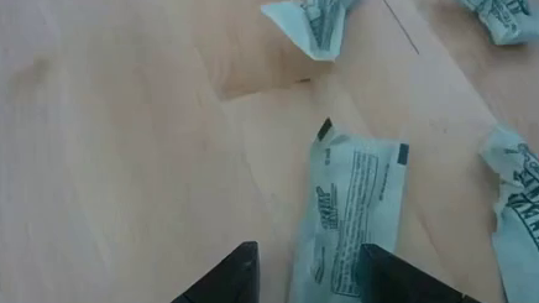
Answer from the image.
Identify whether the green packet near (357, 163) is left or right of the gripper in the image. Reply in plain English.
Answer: In the photo, the green packet near (357, 163) is found to the right of the gripper.
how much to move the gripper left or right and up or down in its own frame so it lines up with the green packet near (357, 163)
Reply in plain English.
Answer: The in-plane displacement from the gripper axis to the green packet near (357, 163) amounts to 15 mm to the right and 21 mm up.
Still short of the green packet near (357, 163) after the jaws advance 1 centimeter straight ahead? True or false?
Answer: True
